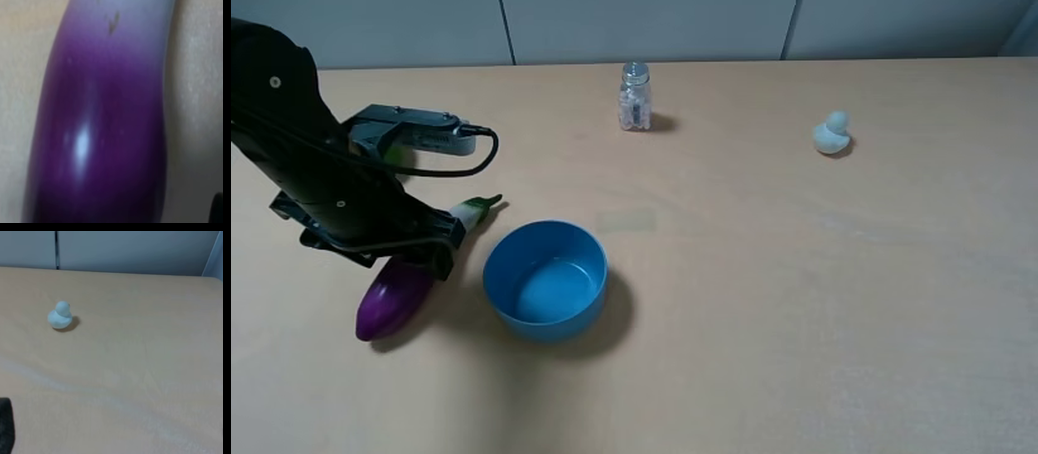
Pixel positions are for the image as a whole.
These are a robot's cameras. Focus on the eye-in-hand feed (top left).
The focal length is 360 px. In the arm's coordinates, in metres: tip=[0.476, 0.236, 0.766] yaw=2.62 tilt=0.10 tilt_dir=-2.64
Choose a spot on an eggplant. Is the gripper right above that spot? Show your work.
Eggplant: pixel (101, 141)
Where the gripper would land: (99, 220)
Gap right in the image ~ 0.000 m
Gap up in the image ~ 0.031 m
Image right, in the arm's axes = (cos(yaw), sin(yaw)) = (cos(2.62), sin(2.62)) = (-0.867, 0.498)
Image up, in the arm's axes = (-sin(yaw), cos(yaw)) = (-0.498, -0.867)
Move = gap right * image right + gap up * image up = 0.000 * (-0.867, 0.498) + 0.031 * (-0.498, -0.867) = (-0.015, -0.027) m
New position = tip + move = (0.476, 0.236) + (-0.015, -0.027) = (0.461, 0.209) m
Distance to move = sqrt((-0.015)**2 + (-0.027)**2) = 0.031 m
Lined up (within 0.02 m)? 0.031 >= 0.02, so no
